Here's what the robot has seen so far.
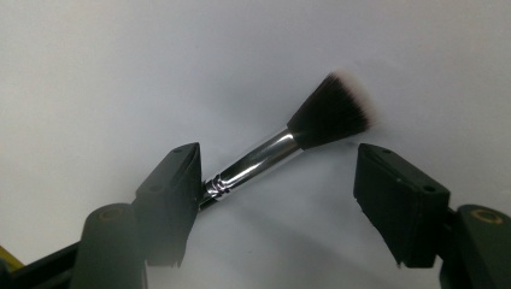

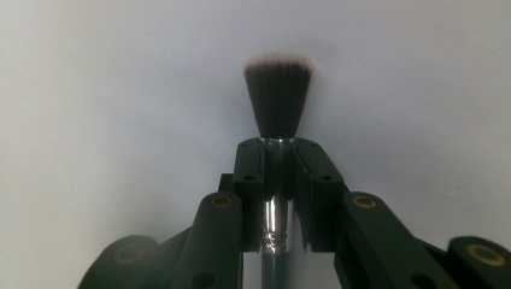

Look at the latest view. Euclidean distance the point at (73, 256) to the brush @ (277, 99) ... 5 inches
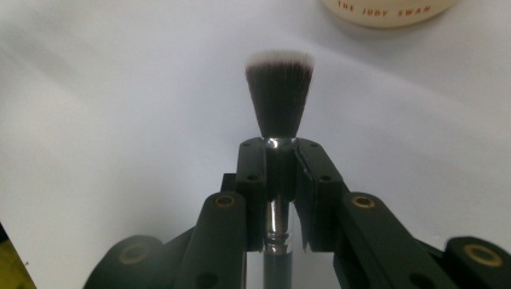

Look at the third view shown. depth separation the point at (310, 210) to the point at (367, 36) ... 4 inches
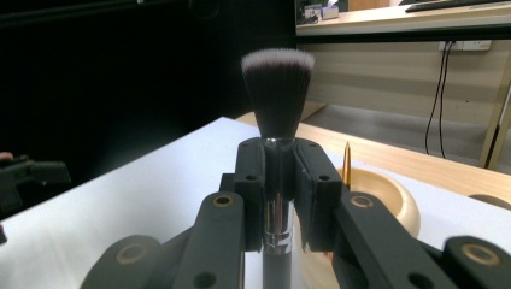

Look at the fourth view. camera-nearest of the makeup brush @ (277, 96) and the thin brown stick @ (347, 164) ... The makeup brush
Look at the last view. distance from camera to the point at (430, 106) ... 52 inches
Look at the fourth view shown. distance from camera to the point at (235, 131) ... 23 inches
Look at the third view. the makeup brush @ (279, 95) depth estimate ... 3 inches
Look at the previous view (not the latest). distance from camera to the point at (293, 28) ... 8 inches
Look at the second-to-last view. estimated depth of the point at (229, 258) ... 2 inches
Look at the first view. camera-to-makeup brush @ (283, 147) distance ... 4 inches
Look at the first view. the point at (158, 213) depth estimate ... 3 inches
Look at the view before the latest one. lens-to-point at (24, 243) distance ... 7 inches
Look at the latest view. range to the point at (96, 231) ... 15 inches
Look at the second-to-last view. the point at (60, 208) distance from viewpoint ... 7 inches
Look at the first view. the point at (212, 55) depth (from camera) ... 5 inches
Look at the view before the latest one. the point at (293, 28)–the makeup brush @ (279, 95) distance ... 5 inches
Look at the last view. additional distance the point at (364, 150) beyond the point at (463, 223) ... 8 inches
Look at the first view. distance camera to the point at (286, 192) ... 5 inches
